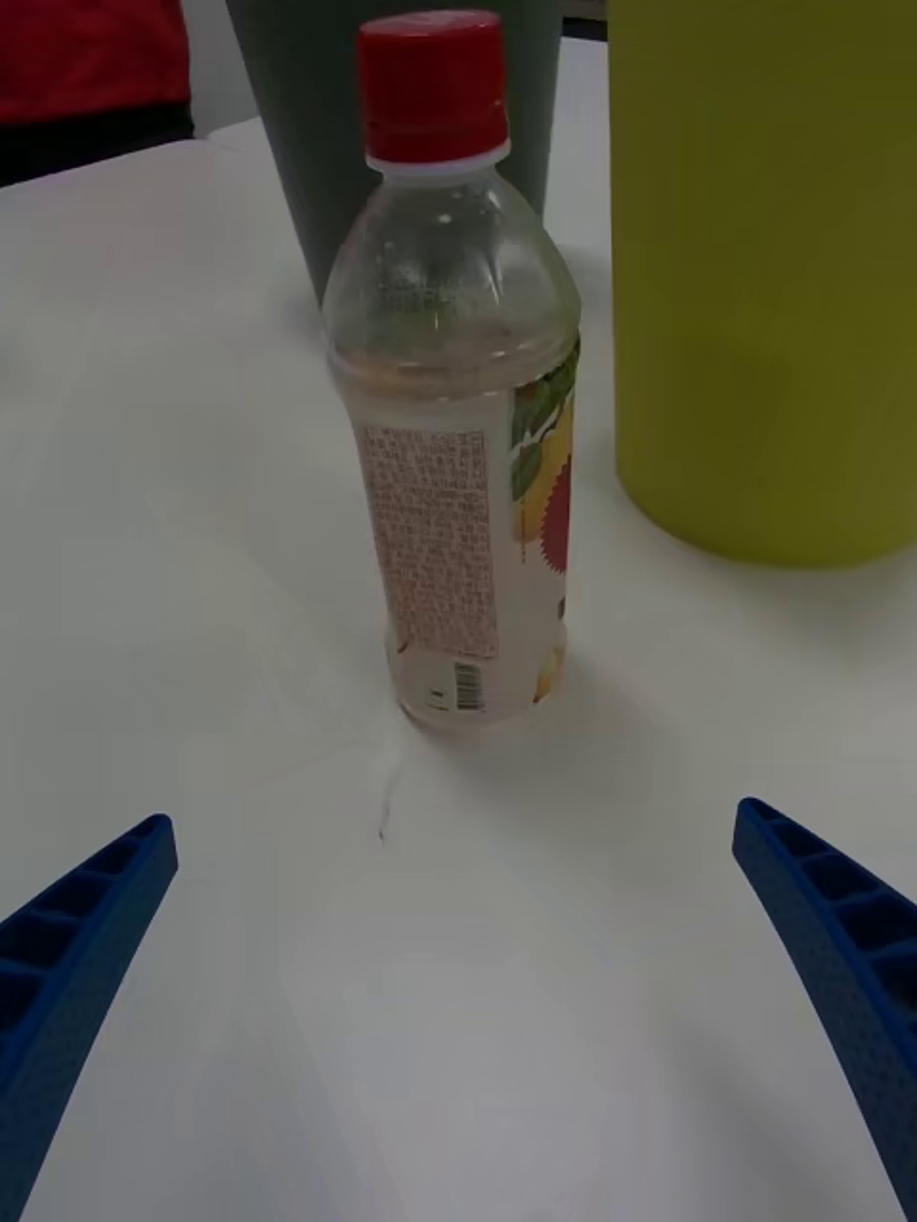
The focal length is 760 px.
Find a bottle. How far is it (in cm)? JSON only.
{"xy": [453, 346], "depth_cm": 16.9}
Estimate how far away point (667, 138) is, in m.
0.242
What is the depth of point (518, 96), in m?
0.401
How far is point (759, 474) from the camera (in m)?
0.298
